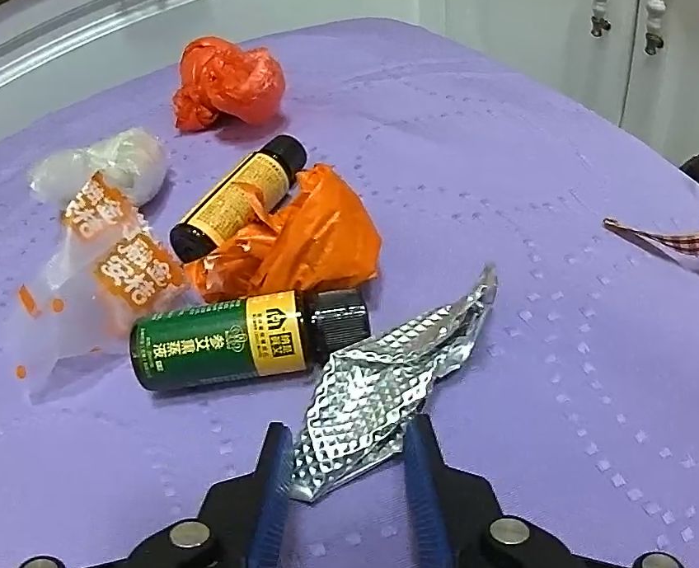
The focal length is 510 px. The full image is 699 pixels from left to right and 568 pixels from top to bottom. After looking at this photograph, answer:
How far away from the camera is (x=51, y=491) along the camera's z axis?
127mm

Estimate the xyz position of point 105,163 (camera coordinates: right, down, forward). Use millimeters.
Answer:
(-105, -53, 198)

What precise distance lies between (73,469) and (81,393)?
29 millimetres

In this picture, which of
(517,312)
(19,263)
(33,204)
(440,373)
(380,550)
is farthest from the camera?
(33,204)

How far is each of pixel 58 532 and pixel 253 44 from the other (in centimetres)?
37.9

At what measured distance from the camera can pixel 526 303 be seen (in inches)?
6.24

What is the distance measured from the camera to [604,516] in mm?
107

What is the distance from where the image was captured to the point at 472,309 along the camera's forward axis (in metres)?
0.144

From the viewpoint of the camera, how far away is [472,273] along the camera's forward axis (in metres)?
0.169

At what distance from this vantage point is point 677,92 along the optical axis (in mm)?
477

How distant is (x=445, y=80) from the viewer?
0.288 m

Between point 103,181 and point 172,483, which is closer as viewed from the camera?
point 172,483

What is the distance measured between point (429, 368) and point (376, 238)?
0.048m

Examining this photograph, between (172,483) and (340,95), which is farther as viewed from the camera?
(340,95)

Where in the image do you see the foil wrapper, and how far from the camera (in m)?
[391, 386], 0.130 m

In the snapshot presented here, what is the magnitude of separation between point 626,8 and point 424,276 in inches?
21.03

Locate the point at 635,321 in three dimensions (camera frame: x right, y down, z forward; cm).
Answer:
(9.5, 1.1, 14.8)

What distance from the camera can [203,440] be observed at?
137mm
